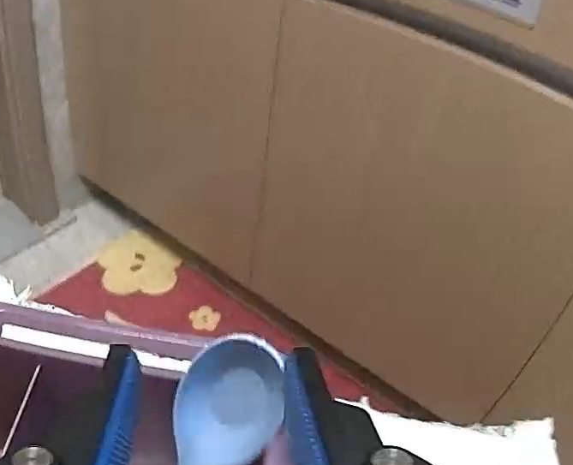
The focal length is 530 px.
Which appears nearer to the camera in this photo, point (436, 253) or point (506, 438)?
point (506, 438)

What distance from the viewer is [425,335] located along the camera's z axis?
70.9cm

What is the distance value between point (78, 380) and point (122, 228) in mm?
997

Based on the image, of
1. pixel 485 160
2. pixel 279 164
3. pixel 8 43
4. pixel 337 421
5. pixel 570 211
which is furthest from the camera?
pixel 8 43

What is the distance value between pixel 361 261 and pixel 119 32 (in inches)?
21.02

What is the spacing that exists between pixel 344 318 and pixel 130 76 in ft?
1.74

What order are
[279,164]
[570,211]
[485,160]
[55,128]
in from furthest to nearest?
[55,128] → [279,164] → [485,160] → [570,211]

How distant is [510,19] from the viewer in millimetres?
447

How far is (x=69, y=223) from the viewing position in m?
1.12

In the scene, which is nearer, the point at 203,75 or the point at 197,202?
the point at 203,75

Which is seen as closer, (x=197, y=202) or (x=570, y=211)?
(x=570, y=211)

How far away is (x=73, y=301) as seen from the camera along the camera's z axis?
0.96m

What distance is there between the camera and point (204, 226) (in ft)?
3.01

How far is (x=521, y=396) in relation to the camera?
64.6 centimetres

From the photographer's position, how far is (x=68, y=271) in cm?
101.3

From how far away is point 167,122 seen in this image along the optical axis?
0.83 metres

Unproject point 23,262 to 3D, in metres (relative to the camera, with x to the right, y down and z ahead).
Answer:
(-0.549, 0.066, 1.011)

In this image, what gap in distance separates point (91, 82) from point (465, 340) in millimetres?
777

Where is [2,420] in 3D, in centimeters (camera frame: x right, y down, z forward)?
(-11.9, 8.2, 19.3)

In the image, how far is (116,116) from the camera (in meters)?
0.92

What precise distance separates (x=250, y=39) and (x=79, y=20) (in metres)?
0.40

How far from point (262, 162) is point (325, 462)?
0.68m

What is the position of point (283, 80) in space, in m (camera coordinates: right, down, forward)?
(-0.001, -0.193, 0.654)
